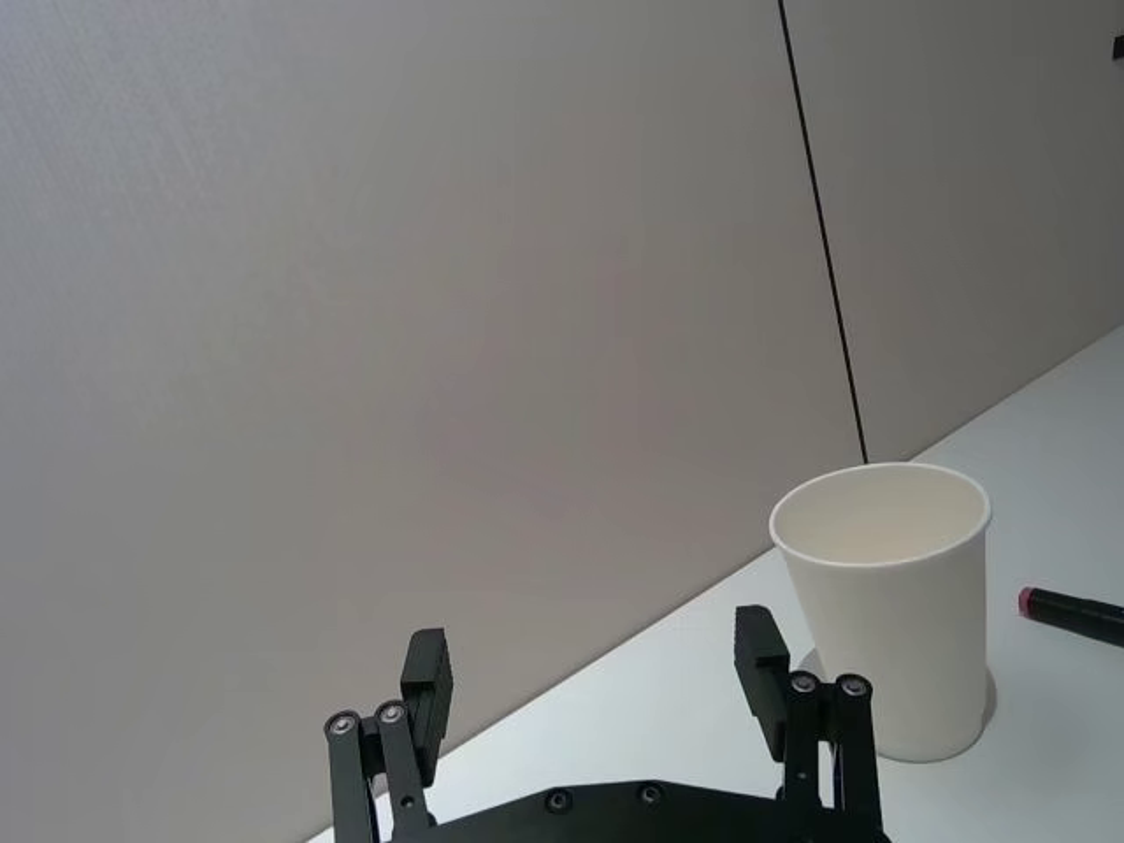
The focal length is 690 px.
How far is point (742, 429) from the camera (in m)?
0.464
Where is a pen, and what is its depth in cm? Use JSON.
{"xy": [1095, 619], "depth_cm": 32.7}
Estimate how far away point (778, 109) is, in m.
0.448
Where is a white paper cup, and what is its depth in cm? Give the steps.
Location: (880, 540)
Opposite edges: (879, 464), (879, 750)
Apparent size = 750 - 464 = 286 px
Actual size ≈ 12.8 cm
Depth = focal length · actual size / apparent size = 690 · 12.8 / 286 = 30.9 cm
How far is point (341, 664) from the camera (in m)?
0.358
